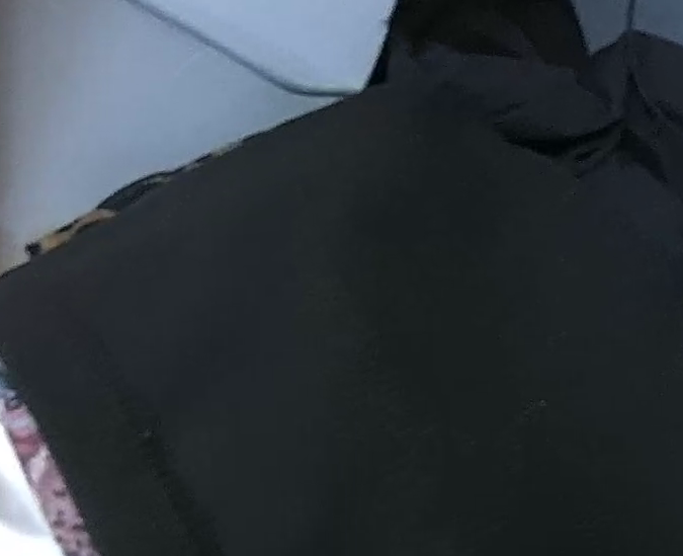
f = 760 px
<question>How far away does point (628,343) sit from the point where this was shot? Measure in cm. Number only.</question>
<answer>25.9</answer>
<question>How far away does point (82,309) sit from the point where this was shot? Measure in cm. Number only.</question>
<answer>19.2</answer>
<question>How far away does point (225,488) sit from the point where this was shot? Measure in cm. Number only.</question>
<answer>16.4</answer>
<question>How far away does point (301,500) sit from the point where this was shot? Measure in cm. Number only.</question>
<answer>16.7</answer>
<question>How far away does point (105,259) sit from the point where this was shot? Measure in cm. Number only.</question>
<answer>21.1</answer>
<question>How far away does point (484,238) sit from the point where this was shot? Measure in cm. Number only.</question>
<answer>26.8</answer>
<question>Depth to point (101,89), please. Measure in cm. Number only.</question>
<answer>29.3</answer>
